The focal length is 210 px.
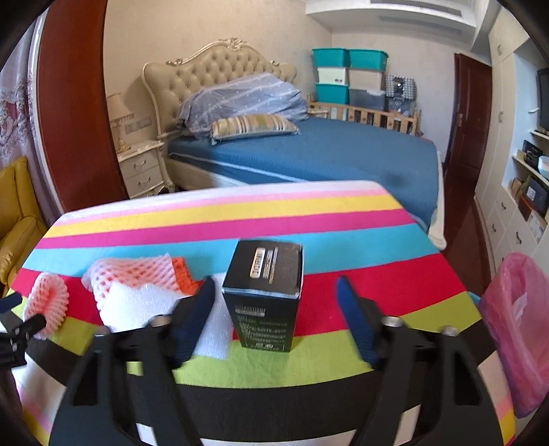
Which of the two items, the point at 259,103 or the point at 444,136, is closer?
the point at 259,103

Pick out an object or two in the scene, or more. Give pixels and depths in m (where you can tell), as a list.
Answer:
- white foam sheet [144, 305]: 0.101 m
- black carton box [266, 291]: 0.097 m
- bed [326, 151]: 0.995 m
- pink bag [521, 329]

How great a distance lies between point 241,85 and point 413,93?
2363 millimetres

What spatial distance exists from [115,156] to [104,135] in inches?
3.70

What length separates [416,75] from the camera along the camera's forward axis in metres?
2.29

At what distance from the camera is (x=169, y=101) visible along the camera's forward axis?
147.2 cm

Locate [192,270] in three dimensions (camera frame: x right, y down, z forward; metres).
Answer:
(-0.094, 0.049, 0.222)

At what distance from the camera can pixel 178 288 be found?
6.53 inches

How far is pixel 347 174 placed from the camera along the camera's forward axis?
776 mm

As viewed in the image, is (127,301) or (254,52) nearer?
(127,301)

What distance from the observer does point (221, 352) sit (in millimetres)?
117

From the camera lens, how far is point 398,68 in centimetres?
242.5

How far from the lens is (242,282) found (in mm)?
101

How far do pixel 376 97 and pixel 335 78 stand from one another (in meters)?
0.73

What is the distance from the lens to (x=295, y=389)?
0.12 metres

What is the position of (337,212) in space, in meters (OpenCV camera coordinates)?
(0.091, -0.022, 0.302)

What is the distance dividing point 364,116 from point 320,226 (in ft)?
10.38

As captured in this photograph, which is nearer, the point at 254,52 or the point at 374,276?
the point at 374,276
